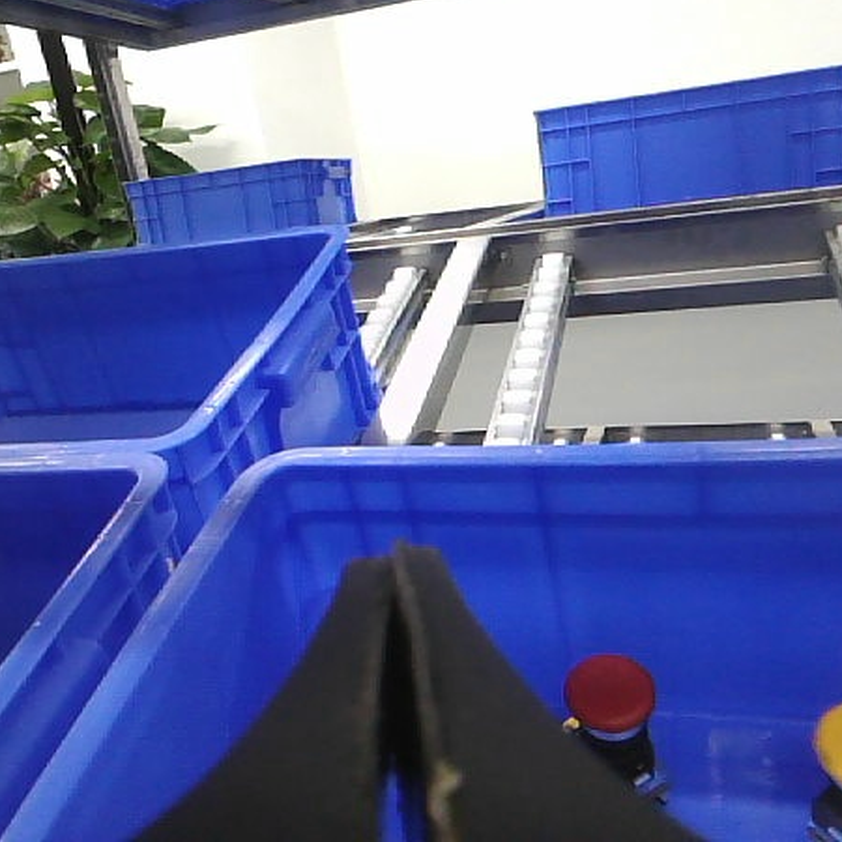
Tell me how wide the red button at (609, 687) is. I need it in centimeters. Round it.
4 centimeters
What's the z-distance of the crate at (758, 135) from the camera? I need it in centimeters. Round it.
132 centimeters
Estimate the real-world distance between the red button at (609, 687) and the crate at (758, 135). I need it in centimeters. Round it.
112 centimeters
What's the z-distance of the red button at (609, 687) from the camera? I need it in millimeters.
401 millimeters
